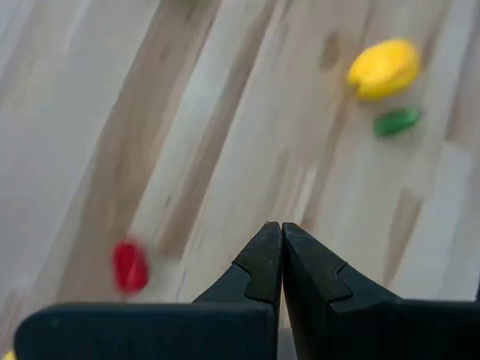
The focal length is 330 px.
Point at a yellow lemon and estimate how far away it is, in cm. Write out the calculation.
Location: (386, 66)
Edges: (350, 84), (418, 54)
Span in pixels = √((418 − 350)² + (84 − 54)²) = 74 px
Physical span ≈ 6.2 cm
Distance from the camera = focal length × physical span / span in pixels = 330 × 6.2 / 74 = 27.6 cm
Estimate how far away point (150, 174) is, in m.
0.25
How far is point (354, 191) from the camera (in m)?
0.30
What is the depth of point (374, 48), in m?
0.28
